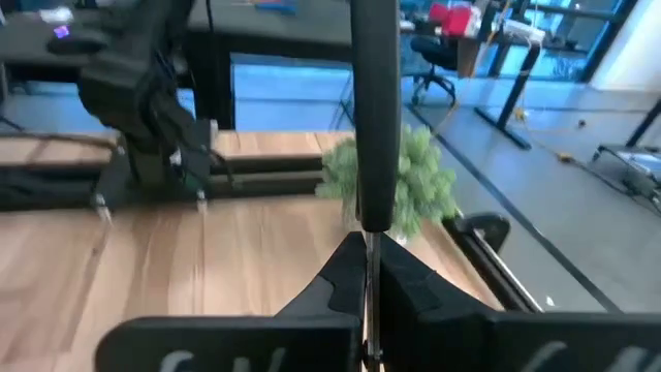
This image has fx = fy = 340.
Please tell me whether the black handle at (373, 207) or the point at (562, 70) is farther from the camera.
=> point at (562, 70)
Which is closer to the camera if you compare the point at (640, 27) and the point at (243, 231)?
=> point at (243, 231)
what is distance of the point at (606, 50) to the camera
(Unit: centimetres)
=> 428.7
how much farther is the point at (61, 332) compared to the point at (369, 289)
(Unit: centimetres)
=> 18.1
